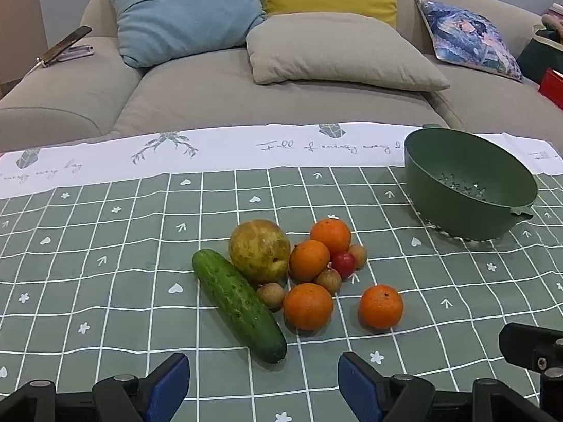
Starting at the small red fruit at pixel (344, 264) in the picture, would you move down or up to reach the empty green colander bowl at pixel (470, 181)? up
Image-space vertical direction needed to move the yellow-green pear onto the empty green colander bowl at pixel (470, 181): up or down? up
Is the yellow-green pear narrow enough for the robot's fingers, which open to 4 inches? yes
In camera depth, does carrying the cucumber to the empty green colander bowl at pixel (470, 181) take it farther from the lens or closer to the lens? farther
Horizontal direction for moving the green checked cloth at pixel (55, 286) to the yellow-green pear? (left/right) right
